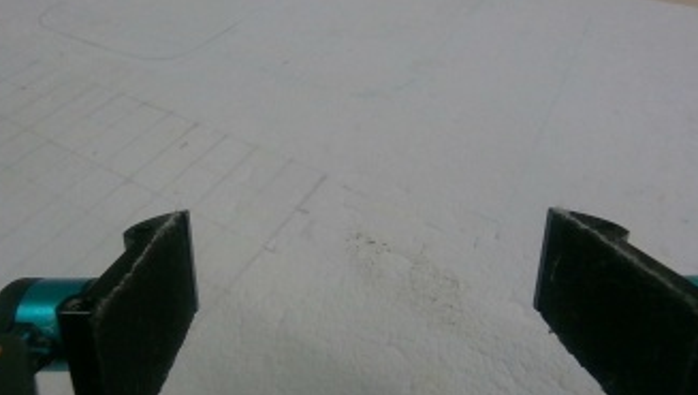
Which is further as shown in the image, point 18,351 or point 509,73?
point 509,73

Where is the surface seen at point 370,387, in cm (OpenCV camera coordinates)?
(0.7, 5.9, 14.2)

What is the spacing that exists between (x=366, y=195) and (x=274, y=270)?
2.10 inches

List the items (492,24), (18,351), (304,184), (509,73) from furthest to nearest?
(492,24) > (509,73) > (304,184) > (18,351)

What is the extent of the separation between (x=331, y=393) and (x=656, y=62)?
0.26m

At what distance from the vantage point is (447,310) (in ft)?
0.53

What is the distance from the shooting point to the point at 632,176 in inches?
8.31

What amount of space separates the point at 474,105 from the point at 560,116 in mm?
42

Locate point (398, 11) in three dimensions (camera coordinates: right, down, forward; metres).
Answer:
(0.033, -0.126, 0.324)

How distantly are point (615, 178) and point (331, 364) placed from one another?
0.15 metres

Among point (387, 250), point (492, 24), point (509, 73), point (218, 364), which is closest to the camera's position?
point (218, 364)

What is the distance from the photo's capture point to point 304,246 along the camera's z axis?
18.1 centimetres

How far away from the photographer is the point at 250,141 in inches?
8.86

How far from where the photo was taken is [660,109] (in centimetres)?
24.5

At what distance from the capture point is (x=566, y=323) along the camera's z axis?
9.1 centimetres

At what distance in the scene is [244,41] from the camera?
29.5 centimetres

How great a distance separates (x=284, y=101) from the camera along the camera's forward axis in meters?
0.25

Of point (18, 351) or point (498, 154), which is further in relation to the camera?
point (498, 154)

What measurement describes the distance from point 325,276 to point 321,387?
0.137 feet

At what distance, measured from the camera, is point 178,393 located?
139 mm

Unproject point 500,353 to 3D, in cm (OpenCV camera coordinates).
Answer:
(4.9, 5.1, 15.1)

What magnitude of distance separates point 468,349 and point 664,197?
0.12 metres

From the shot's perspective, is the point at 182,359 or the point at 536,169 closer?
the point at 182,359
